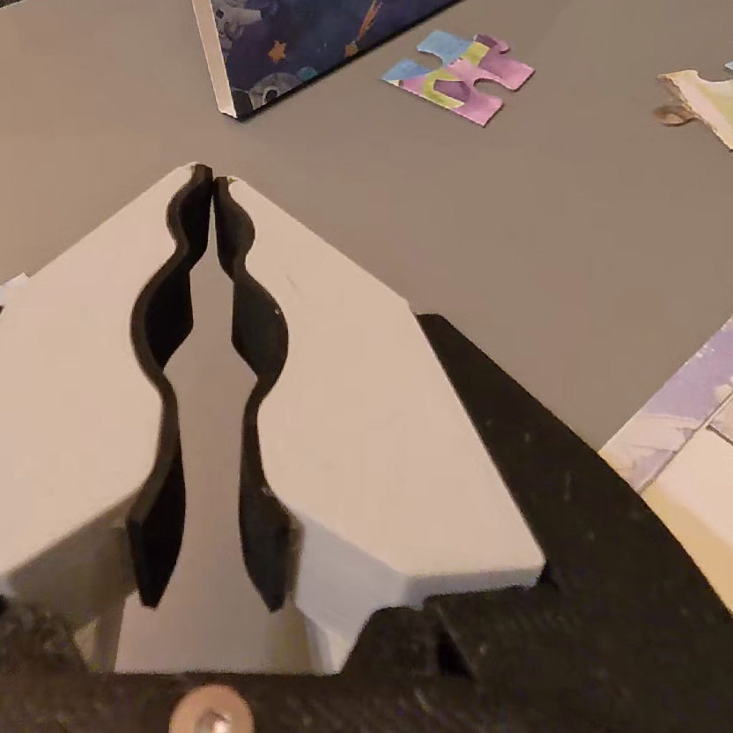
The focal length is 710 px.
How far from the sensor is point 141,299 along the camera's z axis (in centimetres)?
9.3

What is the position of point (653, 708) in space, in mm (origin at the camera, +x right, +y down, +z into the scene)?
(21, 25, 66)

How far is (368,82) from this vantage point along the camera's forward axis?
0.283m

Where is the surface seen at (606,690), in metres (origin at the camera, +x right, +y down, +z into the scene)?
(0.018, 0.024, 0.066)

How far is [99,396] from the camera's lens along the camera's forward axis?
80 millimetres

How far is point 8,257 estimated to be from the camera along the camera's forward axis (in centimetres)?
21.7

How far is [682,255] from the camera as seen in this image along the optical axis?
0.254 metres

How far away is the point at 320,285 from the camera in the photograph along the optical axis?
0.101 m

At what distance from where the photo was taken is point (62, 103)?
25.7 cm

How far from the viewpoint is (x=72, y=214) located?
229 millimetres

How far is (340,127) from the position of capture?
26.7 centimetres
